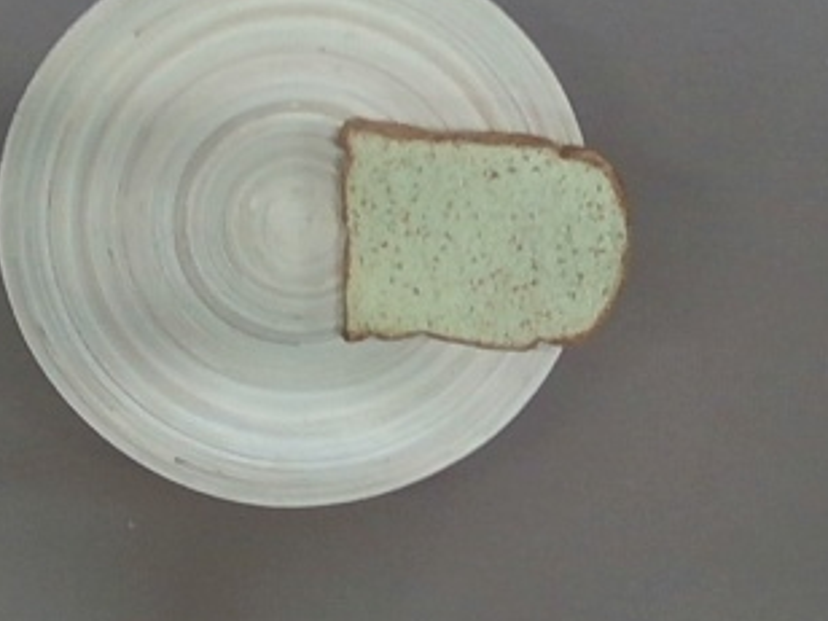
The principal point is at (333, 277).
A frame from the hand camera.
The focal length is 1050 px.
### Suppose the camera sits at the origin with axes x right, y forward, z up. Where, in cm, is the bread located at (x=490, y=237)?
(7.8, 51.6, 2.0)

